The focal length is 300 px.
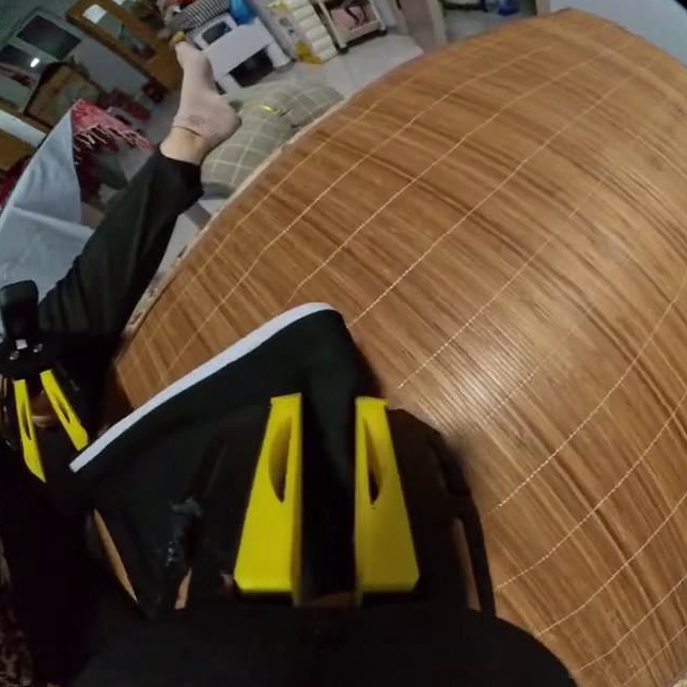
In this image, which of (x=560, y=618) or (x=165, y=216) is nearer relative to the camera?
(x=560, y=618)

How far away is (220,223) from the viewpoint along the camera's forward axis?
39.6 cm

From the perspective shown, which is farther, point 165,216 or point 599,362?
point 165,216

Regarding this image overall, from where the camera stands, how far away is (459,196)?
284mm

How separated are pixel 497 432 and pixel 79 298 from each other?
64.0cm

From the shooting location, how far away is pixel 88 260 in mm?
431

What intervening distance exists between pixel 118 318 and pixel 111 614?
505 millimetres

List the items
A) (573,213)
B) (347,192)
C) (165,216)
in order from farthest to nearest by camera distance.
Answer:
(165,216)
(347,192)
(573,213)

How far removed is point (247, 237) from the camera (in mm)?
366

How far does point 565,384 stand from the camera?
20.3 centimetres

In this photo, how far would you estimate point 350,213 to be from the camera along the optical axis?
32.3 centimetres

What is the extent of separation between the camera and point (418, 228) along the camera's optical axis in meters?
0.289

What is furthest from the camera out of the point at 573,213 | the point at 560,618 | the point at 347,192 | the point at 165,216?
the point at 165,216

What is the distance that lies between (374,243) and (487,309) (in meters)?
0.128

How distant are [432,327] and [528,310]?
0.280ft

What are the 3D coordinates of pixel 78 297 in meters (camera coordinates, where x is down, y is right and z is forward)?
(-0.110, -0.461, 0.415)

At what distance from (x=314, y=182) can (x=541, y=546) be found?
1.452 feet

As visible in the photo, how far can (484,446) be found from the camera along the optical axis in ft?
0.698

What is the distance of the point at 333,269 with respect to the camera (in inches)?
12.15

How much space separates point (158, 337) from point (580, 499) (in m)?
0.512

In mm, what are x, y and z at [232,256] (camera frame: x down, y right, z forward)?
(-114, -137, 366)

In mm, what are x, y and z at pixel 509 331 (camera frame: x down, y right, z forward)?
(-15, 137, 232)

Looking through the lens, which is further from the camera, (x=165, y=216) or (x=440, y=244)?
(x=165, y=216)
